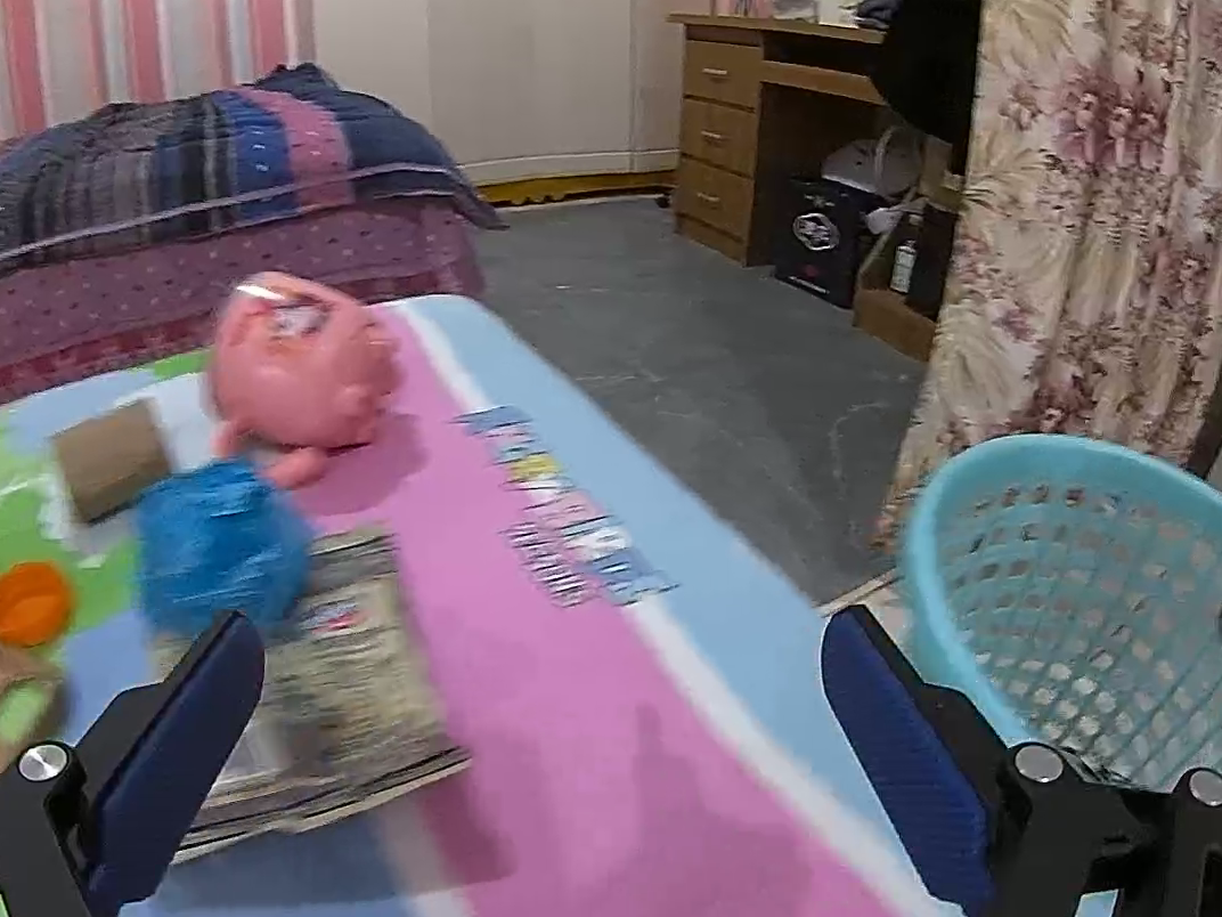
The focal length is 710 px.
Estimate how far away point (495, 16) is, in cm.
218.4
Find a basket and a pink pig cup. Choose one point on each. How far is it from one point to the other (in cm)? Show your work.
Basket: at (1073, 574), depth ≈ 31.2 cm
Pink pig cup: at (300, 373), depth ≈ 28.7 cm
Difference across the image ≈ 42.2 cm
Depth difference = 31.2 − 28.7 = 2.5 cm
Straight-line distance = √(difference across the image² + depth difference²) = √(42.2² + 2.5²) = 42.3 cm
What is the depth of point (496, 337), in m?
0.42
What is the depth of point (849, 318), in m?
1.70
